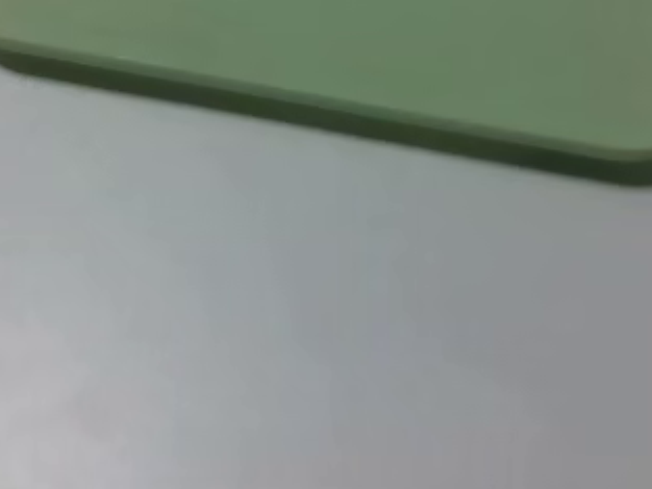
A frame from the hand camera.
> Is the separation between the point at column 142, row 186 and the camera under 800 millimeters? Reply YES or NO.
YES
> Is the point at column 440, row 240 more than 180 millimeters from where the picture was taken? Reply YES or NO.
YES
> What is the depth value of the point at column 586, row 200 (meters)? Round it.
0.39 meters
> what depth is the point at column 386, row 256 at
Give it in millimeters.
385 millimeters
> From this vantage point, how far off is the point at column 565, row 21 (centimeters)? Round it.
42 centimeters
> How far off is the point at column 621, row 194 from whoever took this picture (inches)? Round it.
16 inches
